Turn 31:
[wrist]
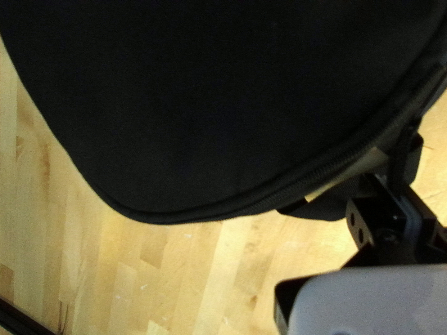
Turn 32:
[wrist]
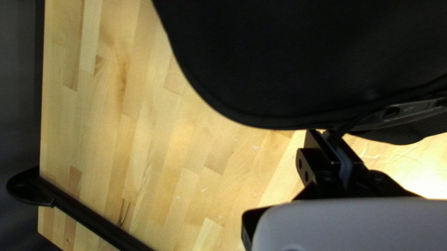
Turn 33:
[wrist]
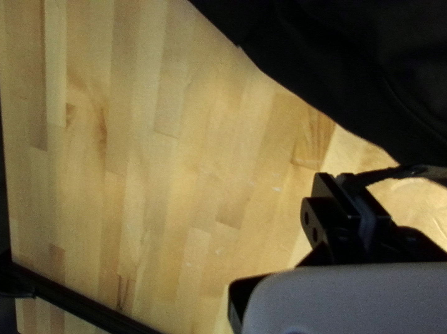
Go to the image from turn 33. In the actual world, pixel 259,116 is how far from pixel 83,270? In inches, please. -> Roughly 12.9 inches in a straight line.
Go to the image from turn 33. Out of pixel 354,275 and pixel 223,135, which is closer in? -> Pixel 354,275 is closer to the camera.
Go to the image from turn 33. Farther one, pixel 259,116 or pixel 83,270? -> My answer is pixel 83,270.
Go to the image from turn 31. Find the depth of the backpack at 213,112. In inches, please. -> About 7.1 inches.
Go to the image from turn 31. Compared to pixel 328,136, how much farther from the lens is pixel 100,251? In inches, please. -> Just about 10.0 inches.
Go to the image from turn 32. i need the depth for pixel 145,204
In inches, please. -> 15.2 inches or so.
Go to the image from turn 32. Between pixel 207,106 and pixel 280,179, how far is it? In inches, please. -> It comes to 4.9 inches.
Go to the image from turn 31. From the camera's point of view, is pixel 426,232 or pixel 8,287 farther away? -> Pixel 8,287 lies farther out.
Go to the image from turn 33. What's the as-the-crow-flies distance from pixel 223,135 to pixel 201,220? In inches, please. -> 3.9 inches
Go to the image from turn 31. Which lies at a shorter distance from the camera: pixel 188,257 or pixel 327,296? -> Pixel 327,296 is closer to the camera.
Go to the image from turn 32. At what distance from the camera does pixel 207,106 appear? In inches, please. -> The depth is 11.8 inches.
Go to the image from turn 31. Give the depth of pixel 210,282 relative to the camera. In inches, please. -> Roughly 13.4 inches from the viewpoint.
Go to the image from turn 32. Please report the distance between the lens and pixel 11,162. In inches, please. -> It's roughly 22.0 inches from the lens.
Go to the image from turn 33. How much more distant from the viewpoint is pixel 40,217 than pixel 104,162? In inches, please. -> Around 2.4 inches, I think.
